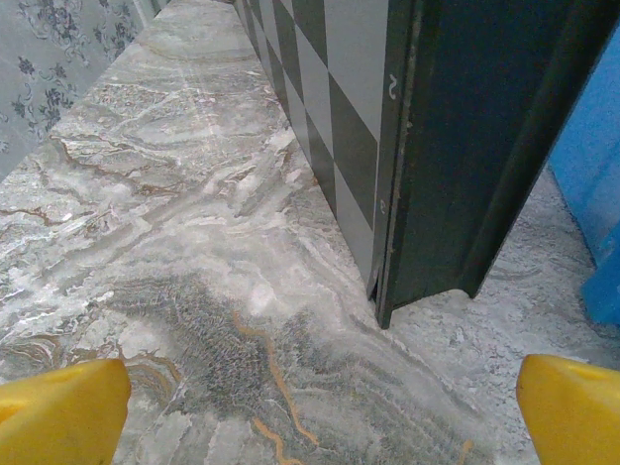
Say the depth of point (314, 309). Use a full sentence.
From where the picture was taken, point (314, 309) is about 16.5 cm away.
Which is closer to where the photo was taken from, point (167, 56) or point (371, 323)? Use a full sentence.
Point (167, 56) and point (371, 323) differ in depth, and the closer of them is point (371, 323).
What distance is there between point (347, 444) and point (371, 323)? Use a full sentence.
The straight-line distance between point (347, 444) and point (371, 323) is 4.6 cm.
